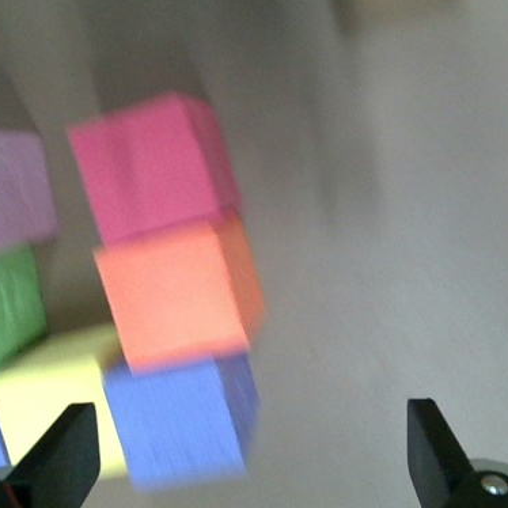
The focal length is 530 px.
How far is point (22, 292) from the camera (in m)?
0.30
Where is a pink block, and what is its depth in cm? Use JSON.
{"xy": [154, 163], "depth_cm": 24.0}
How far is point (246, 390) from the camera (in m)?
0.29
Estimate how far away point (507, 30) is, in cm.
27.9
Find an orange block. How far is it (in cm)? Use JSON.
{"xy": [184, 289], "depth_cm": 24.7}
